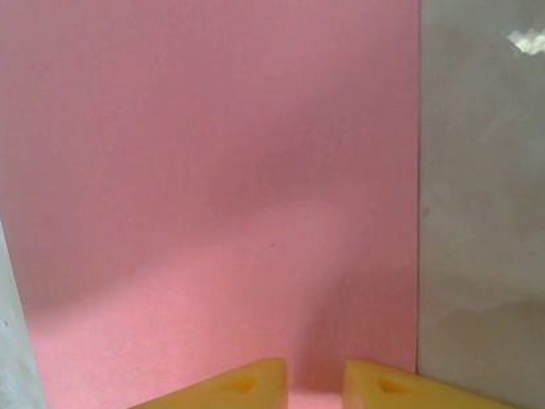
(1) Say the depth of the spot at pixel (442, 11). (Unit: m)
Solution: 0.060 meters
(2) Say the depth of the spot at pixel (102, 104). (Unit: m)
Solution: 0.117 meters
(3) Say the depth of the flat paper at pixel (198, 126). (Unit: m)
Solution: 0.097 meters
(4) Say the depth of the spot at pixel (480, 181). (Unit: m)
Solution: 0.063 meters
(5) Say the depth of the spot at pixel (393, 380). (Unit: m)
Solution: 0.080 meters
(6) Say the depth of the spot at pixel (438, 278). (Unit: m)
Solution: 0.072 meters
